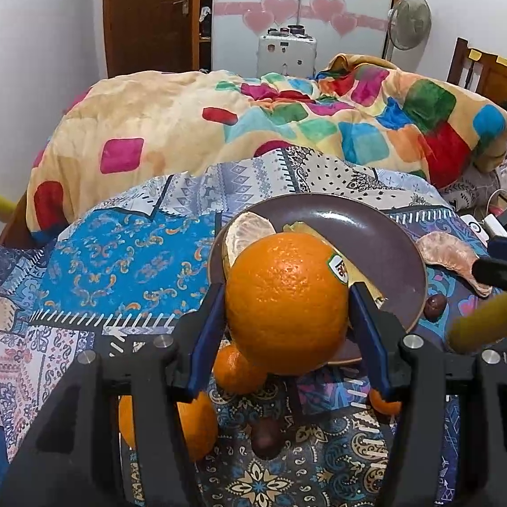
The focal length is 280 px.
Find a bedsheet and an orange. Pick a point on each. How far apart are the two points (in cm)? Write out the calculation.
Bedsheet: pixel (138, 127), depth ≈ 50.0 cm
Orange: pixel (287, 284), depth ≈ 9.6 cm
Offset across the image ≈ 39.0 cm
Depth offset = 50.0 - 9.6 = 40.4 cm
Distance = √(offset across the image² + depth offset²) = √(39.0² + 40.4²) = 56.2 cm
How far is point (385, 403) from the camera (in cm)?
14.1
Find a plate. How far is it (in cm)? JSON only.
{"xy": [369, 237], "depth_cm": 27.7}
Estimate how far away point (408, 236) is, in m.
0.263
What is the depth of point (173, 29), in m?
1.847
